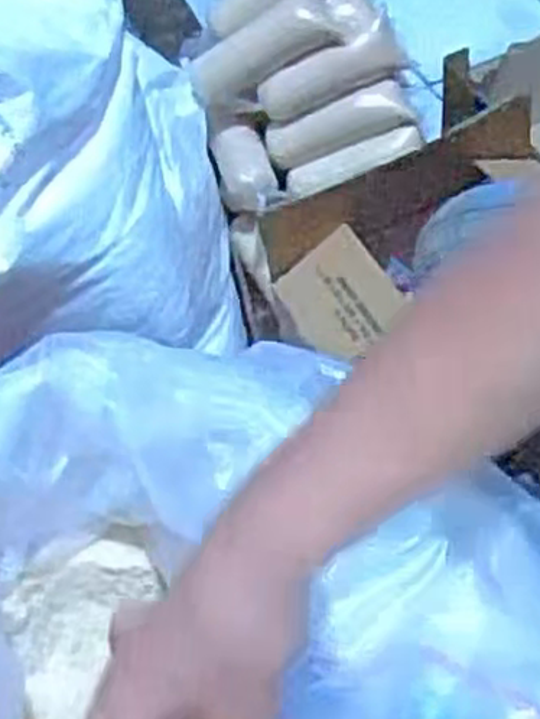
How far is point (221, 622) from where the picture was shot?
405 millimetres

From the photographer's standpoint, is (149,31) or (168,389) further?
(149,31)

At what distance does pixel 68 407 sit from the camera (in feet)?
1.63

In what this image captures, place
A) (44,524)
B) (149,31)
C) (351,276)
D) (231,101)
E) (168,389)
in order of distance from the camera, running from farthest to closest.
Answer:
1. (149,31)
2. (231,101)
3. (351,276)
4. (44,524)
5. (168,389)

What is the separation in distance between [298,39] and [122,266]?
31.2 centimetres

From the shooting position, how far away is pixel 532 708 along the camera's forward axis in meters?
0.38

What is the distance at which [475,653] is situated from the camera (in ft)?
1.36

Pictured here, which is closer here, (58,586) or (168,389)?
(168,389)

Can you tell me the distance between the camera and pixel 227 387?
1.555ft

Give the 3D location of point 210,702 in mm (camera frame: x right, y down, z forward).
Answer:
(-22, 130, 409)

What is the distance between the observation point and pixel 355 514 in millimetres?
396

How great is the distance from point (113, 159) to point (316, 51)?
28.6 cm

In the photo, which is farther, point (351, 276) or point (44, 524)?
point (351, 276)

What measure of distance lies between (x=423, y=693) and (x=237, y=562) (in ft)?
0.29

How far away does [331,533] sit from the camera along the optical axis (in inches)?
15.64

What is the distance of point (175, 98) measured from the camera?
3.050 ft

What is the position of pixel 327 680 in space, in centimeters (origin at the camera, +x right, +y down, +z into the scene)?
(2.4, 13.1, 43.6)

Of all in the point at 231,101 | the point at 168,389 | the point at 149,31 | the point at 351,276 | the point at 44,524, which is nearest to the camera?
the point at 168,389

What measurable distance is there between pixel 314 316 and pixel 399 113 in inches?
10.67

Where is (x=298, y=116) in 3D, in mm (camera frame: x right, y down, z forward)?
(26, -228, 922)

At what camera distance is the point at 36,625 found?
0.55 m

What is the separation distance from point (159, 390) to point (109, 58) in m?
0.30

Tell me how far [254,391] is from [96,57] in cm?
32.3
